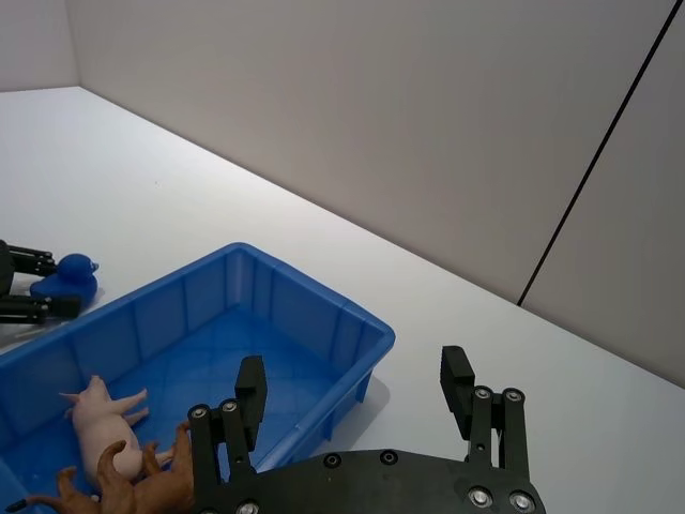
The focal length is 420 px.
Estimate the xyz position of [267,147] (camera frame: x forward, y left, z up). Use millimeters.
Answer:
(621, 115, 163)

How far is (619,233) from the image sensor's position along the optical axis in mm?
417

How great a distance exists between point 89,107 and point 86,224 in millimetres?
367

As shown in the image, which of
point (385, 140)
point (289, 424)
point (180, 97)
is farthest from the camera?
point (180, 97)

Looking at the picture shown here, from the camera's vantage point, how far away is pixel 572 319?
1.556 feet

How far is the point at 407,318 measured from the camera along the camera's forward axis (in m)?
0.442

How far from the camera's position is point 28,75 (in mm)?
762

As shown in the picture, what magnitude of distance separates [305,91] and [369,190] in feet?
0.505

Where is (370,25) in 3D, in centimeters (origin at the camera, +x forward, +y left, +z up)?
(46.9, -2.9, 26.1)

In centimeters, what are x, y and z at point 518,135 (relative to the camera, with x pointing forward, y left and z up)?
(43.2, -18.0, 12.6)

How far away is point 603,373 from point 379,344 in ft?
0.902

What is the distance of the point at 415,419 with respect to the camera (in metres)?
0.345

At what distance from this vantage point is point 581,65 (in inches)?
15.01

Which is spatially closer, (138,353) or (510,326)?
(138,353)

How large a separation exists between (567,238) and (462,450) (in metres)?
0.252

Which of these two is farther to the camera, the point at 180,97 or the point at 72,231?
the point at 180,97

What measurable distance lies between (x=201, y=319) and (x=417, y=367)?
201mm

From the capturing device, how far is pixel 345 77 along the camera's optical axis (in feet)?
1.677

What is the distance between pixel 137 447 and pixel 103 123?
2.006ft

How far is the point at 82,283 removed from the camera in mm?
370

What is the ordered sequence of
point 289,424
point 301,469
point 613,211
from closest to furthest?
point 301,469 → point 289,424 → point 613,211

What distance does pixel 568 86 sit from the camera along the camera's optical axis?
39.2 cm

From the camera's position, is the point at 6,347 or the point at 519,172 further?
the point at 519,172
